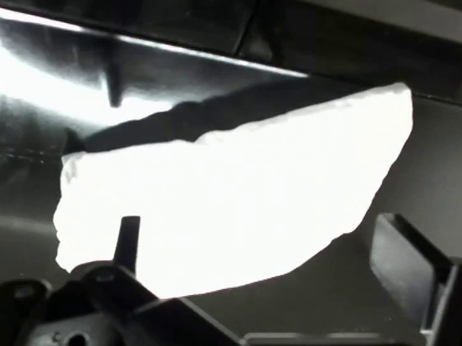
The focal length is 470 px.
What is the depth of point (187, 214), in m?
0.220
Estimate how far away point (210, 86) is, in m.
0.183
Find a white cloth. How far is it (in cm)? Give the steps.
Position in the image: (245, 197)
Opposite edges: (59, 240), (388, 169)
Span in the image = √((388 − 59)² + (240 − 169)²) = 337 px
Real span ≈ 15.7 cm
Depth = focal length × real span ÷ span in the image = 470 × 15.7 ÷ 337 = 21.9 cm
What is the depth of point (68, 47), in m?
0.163
